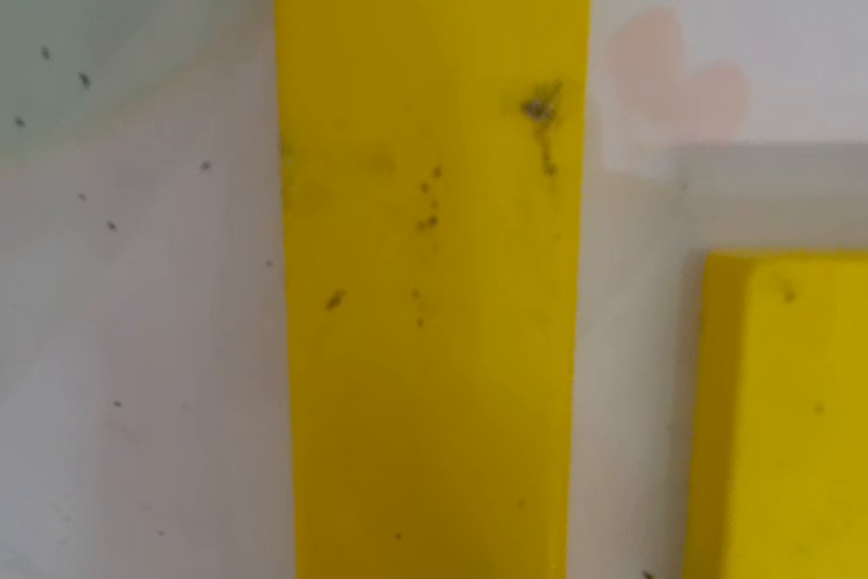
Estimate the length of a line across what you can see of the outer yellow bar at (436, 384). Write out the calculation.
Actual span ≈ 2.9 cm
Endpoints: (290, 384), (570, 384)
Span in pixels = 570 - 290 = 280 px
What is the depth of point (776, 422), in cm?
8.8
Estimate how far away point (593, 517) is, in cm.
10.5
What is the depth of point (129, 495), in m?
0.106
